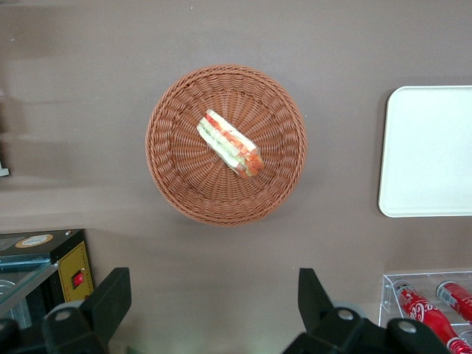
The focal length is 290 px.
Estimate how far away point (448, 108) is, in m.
0.566
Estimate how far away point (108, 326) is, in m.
0.124
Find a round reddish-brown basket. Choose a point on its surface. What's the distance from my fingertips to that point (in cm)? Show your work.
Where the fingertips would meet: at (216, 272), depth ≈ 16.3 cm
Round reddish-brown basket: at (178, 184), depth ≈ 56.5 cm
Forward = object depth − fingertip depth = 56.5 − 16.3 = 40.2 cm
Right of the fingertips ≈ -10.6 cm
Down from the fingertips ≈ -4.6 cm
Total distance = √(forward² + right² + down²) = √(40.2² + (-10.6)² + (-4.6)²) = 41.8 cm
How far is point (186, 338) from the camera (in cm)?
66.9
